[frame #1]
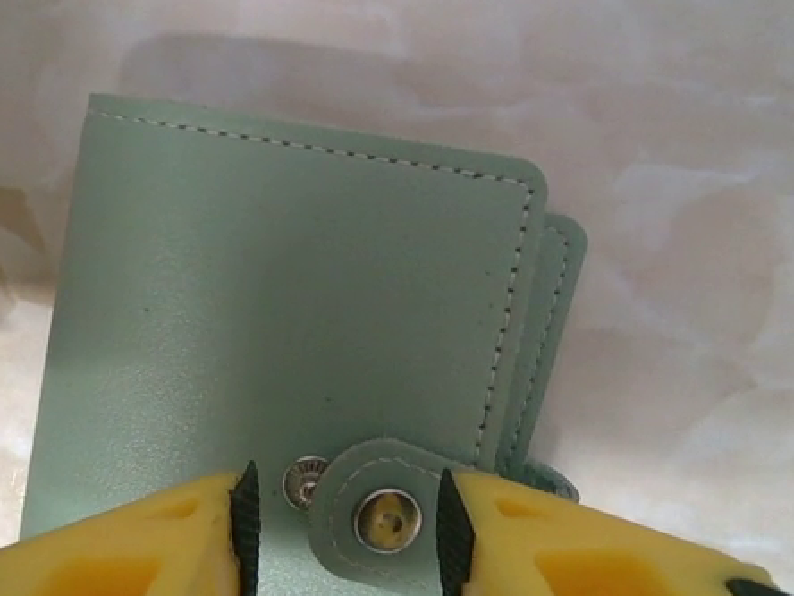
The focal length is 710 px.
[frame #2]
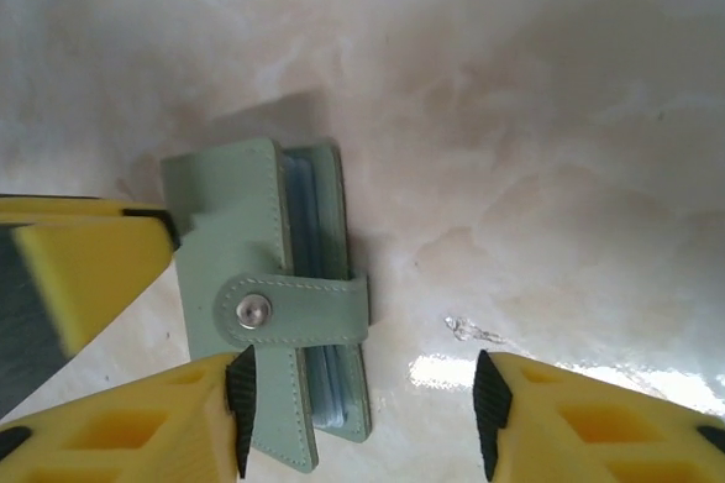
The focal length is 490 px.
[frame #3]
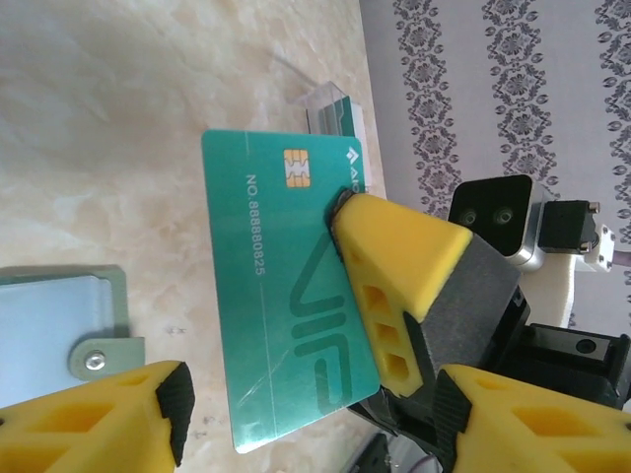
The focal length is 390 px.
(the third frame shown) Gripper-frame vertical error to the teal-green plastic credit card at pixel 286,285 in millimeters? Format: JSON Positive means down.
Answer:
{"down_mm": -13}
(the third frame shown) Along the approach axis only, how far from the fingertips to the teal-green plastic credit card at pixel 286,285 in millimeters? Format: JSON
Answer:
{"answer_mm": 23}
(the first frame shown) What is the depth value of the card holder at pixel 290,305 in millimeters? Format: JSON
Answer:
{"answer_mm": 102}
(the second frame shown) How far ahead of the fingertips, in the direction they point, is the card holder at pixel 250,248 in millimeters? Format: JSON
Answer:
{"answer_mm": 62}
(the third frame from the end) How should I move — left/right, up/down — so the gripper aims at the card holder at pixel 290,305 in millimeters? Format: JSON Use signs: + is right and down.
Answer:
{"right_mm": -8, "down_mm": -19}
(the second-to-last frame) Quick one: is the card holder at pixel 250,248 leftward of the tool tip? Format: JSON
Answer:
{"answer": true}
